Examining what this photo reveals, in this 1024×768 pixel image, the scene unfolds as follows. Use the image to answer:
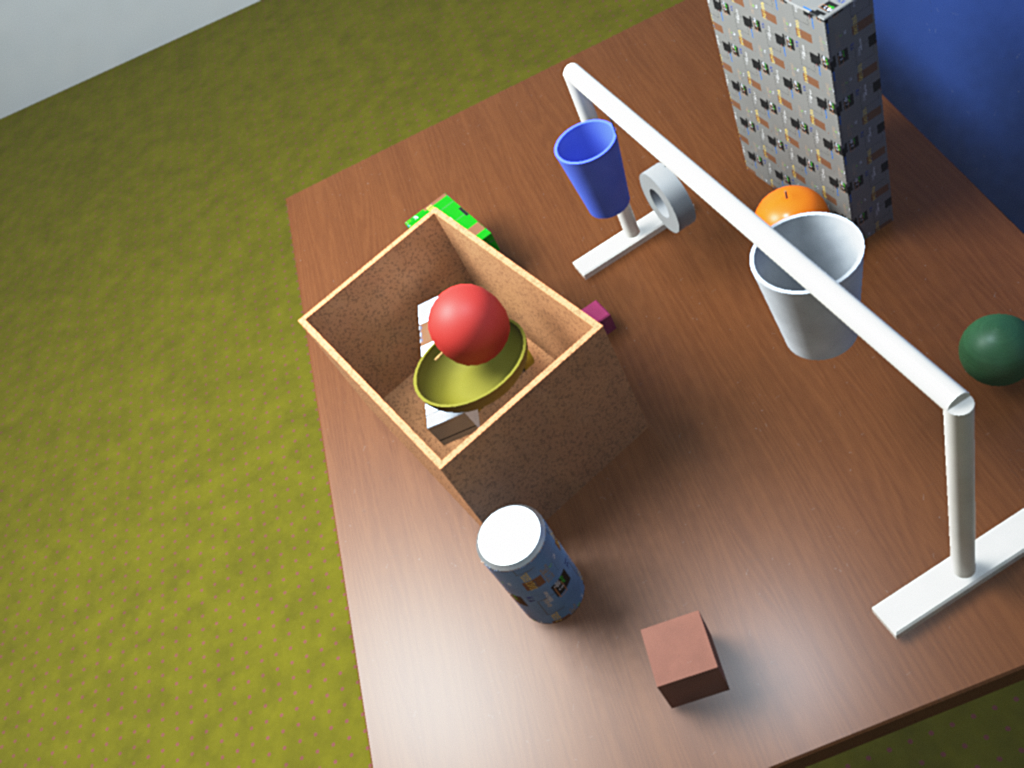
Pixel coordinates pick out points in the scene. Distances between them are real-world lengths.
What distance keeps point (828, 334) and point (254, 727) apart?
1.325m

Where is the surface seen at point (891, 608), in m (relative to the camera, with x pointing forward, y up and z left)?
(0.809, -0.187, -0.317)

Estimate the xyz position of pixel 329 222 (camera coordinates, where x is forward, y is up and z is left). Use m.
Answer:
(1.453, 0.242, 0.274)

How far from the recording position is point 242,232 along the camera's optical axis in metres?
2.664

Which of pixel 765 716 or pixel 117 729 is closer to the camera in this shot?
pixel 765 716

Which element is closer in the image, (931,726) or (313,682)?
(931,726)

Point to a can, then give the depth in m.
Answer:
(530, 563), 0.838 m

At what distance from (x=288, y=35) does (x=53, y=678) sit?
2224 mm

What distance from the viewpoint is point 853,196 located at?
1.013 meters

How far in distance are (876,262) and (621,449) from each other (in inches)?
13.50

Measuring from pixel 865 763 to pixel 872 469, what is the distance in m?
0.629

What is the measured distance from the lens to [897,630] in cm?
79.6

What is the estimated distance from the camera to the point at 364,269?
3.529 ft

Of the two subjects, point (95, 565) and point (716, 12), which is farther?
point (95, 565)

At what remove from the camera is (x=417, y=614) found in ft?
3.238

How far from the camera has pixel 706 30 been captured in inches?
55.07

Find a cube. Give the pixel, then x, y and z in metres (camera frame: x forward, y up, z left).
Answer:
[684,659], at (0.804, -0.229, -0.143)

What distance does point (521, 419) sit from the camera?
2.941 ft

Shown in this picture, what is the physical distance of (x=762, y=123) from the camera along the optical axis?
42.67 inches
